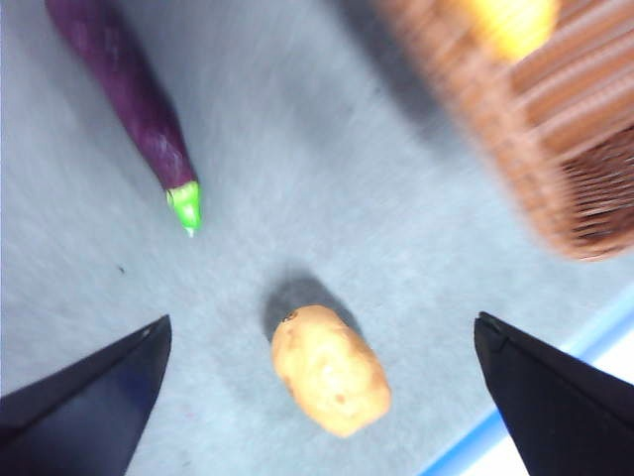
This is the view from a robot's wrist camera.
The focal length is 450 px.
The distance between the camera and the blue strip located at x=474, y=443 comes out to 35.3 centimetres.
The camera is separated from the eggplant located at x=128, y=98 by 27.0 centimetres.
The spot at pixel x=111, y=320 and the potato located at x=330, y=370 sit about 15.2 centimetres from each other.
